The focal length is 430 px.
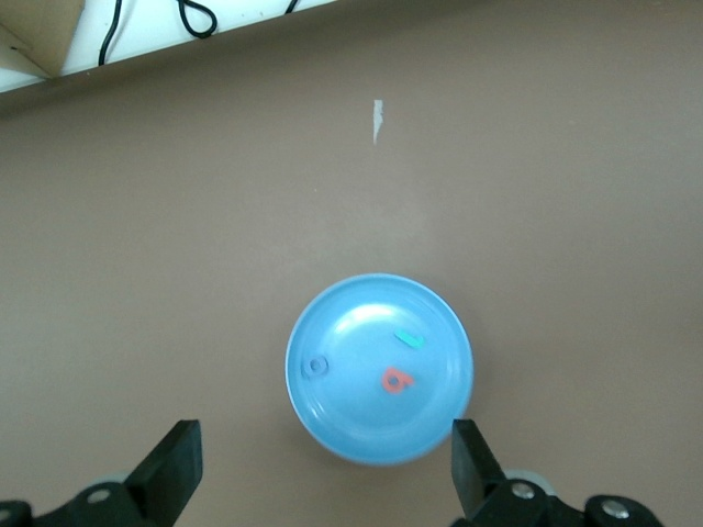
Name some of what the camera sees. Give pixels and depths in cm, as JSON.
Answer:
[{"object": "blue plate", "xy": [352, 428], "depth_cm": 45.4}]

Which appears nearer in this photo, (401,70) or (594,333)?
(594,333)

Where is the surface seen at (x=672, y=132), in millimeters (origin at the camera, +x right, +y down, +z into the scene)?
(371, -159, 492)

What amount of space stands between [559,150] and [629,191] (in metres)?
0.09

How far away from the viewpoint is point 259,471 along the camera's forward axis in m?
0.46

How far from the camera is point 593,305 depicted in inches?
18.67

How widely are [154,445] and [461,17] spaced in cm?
61.3

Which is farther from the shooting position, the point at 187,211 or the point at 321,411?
the point at 187,211

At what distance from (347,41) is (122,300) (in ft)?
1.33

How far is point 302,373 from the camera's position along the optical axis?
45.8 centimetres

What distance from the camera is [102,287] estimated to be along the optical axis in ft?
1.59

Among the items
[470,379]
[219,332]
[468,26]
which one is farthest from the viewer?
[468,26]

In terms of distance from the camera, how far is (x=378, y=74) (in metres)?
0.51

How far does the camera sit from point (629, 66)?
500 millimetres

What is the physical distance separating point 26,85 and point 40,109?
3.9 centimetres

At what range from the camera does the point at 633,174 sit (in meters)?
0.49

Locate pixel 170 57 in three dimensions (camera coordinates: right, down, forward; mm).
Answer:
(-224, -257, 514)

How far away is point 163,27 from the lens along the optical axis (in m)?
0.51
